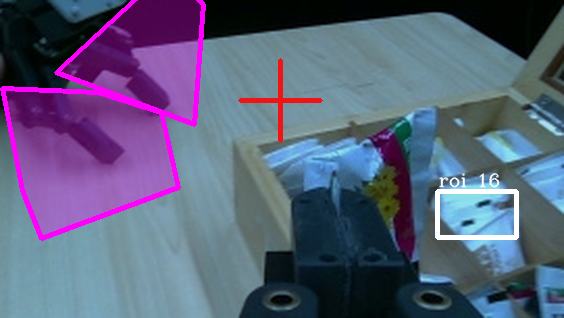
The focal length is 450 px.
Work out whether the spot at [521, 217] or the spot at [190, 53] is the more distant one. spot at [190, 53]
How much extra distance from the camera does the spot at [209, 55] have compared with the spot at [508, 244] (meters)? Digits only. 0.280
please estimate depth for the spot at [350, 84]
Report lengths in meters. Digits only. 0.499
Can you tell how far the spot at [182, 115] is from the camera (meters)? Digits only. 0.439
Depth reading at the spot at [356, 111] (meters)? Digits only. 0.457
